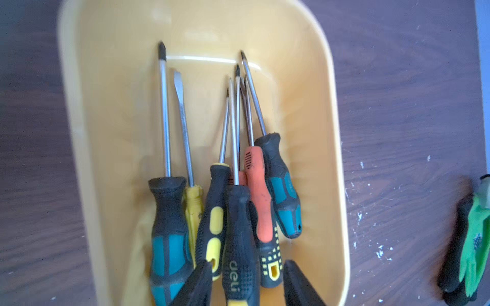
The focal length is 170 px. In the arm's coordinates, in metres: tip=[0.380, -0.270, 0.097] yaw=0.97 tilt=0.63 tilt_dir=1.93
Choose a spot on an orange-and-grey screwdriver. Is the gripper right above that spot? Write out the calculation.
Orange-and-grey screwdriver: pixel (266, 230)
Going straight down, the gripper lands at: (232, 246)
Gap right in the image ≈ 0.029 m
Gap up in the image ≈ 0.005 m
Image right, in the arm's axes = (cos(yaw), sin(yaw)) = (cos(0.97), sin(0.97)) = (0.565, 0.825)
Image up, in the arm's axes = (-sin(yaw), cos(yaw)) = (-0.825, 0.565)
Move = gap right × image right + gap up × image up = 0.029 × (0.565, 0.825) + 0.005 × (-0.825, 0.565) = (0.012, 0.027) m
Target = tip + move = (0.380, -0.270) + (0.012, 0.027) = (0.392, -0.243) m
Length of the move = √(0.012² + 0.027²) = 0.030 m
Lined up (within 0.02 m)? 0.030 ≥ 0.02, so no
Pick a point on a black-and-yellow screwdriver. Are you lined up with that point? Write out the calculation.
Black-and-yellow screwdriver: pixel (211, 232)
Going straight down, the gripper lands at: (232, 246)
Gap right in the image ≈ -0.010 m
Gap up in the image ≈ 0.006 m
Image right, in the arm's axes = (cos(yaw), sin(yaw)) = (cos(0.97), sin(0.97)) = (0.565, 0.825)
Image up, in the arm's axes = (-sin(yaw), cos(yaw)) = (-0.825, 0.565)
Move = gap right × image right + gap up × image up = -0.010 × (0.565, 0.825) + 0.006 × (-0.825, 0.565) = (-0.011, -0.005) m
Target = tip + move = (0.380, -0.270) + (-0.011, -0.005) = (0.369, -0.275) m
Length of the move = √((-0.011)² + (-0.005)²) = 0.012 m
Lined up (within 0.02 m)? 0.012 < 0.02, so yes
